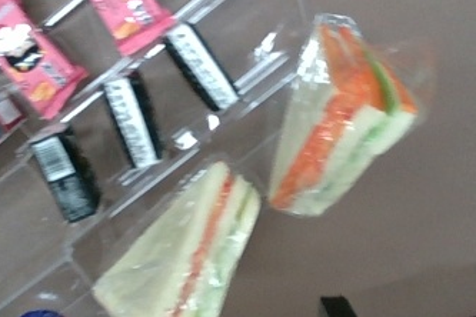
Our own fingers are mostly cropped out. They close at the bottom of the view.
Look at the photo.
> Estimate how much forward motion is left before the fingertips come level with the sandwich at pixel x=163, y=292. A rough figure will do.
~184 mm
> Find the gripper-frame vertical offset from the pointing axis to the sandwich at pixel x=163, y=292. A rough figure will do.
down: 84 mm
